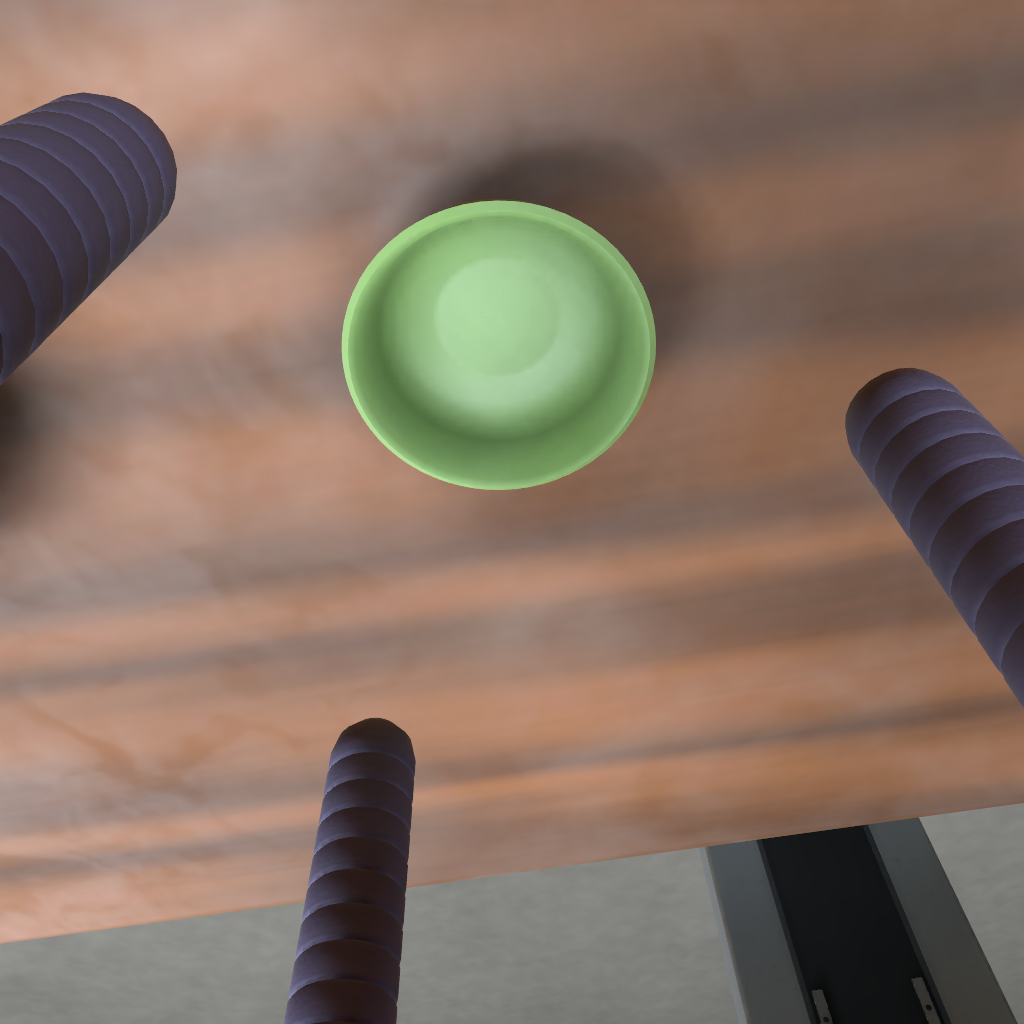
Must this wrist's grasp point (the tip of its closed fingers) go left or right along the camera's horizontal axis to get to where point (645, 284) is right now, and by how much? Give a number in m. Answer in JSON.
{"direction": "right", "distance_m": 0.037}

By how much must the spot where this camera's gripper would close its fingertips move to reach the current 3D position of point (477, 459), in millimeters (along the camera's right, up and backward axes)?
(-2, 5, -54)

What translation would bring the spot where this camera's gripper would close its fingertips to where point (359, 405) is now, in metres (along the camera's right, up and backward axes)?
(-0.026, 0.016, -0.038)

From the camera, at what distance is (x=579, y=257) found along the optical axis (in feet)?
0.588

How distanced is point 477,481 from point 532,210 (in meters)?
0.061

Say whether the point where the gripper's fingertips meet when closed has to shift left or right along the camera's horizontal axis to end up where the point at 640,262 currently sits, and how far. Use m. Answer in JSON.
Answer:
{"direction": "right", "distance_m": 0.035}

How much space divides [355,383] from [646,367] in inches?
2.37

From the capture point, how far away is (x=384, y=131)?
0.174 meters

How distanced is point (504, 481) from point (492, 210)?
6.0 centimetres

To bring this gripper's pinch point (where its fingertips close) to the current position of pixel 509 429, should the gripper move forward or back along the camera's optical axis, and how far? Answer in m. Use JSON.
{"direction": "forward", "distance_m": 0.060}

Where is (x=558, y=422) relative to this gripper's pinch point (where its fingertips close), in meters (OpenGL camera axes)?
(0.017, 0.014, -0.057)

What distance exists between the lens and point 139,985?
6.826 feet

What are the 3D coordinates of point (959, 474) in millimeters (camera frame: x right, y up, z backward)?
(55, 5, -104)

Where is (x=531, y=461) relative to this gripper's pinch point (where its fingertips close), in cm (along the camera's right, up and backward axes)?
(1.1, 0.5, -5.3)

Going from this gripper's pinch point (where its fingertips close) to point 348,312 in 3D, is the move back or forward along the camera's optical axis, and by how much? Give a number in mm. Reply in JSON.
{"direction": "forward", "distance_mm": 26}

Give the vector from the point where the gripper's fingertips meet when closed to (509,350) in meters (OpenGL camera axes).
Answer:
(0.006, 0.031, -0.055)

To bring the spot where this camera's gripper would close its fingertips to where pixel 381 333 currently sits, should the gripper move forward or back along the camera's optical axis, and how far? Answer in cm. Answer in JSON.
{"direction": "forward", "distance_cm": 4.4}

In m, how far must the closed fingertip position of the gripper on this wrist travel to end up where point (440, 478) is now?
0.050

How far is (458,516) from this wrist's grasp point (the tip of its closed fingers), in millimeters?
91

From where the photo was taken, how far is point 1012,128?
17.7 centimetres
